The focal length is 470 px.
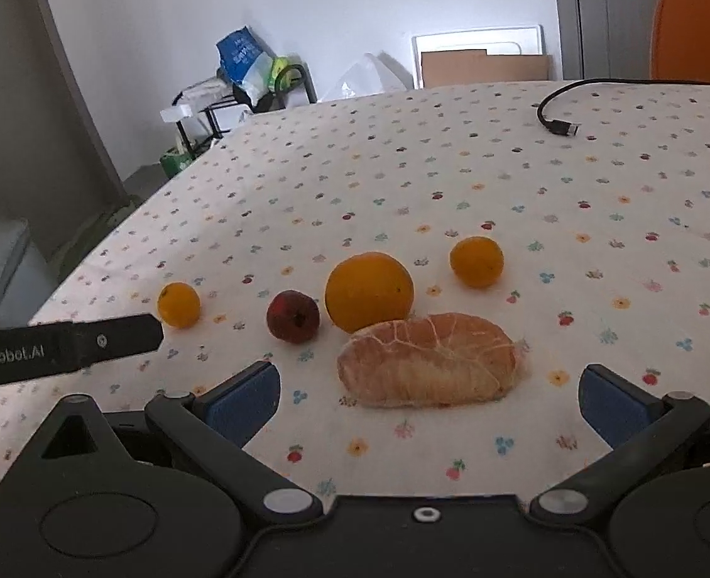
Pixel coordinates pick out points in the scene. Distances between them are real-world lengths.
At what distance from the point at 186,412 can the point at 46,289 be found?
1.621m

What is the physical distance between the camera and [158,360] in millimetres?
246

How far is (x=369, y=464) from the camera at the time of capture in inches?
6.56

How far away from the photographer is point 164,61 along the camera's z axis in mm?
1990

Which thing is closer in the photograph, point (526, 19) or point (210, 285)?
point (210, 285)

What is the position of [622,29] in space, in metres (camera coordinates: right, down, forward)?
(0.840, -0.837, 1.168)

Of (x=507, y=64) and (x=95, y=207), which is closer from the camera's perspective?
(x=507, y=64)

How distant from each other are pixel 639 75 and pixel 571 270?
4.934ft

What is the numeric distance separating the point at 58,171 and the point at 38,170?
0.442ft

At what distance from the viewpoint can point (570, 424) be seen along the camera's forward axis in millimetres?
151

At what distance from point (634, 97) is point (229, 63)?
1639 mm

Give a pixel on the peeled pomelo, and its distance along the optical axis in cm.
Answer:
(428, 360), 17.6 cm

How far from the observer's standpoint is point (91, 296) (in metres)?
0.321

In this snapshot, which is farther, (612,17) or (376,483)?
(612,17)

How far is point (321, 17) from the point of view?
1584mm

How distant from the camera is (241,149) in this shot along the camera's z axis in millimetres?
451

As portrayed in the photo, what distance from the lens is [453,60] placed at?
144.9 centimetres

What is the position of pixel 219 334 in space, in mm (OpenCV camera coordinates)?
(-73, 25, 246)
